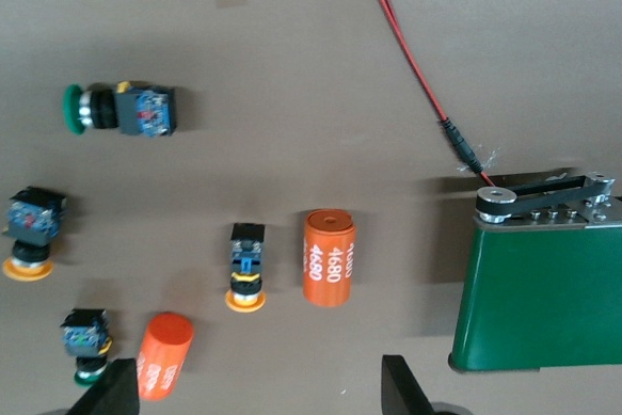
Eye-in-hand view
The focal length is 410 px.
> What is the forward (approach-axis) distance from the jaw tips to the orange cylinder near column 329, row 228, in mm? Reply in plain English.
The fingertips would come level with the orange cylinder near column 329, row 228 after a forward move of 191mm.
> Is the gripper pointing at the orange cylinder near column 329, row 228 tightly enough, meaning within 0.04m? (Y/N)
N
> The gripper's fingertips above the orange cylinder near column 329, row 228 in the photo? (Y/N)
N.
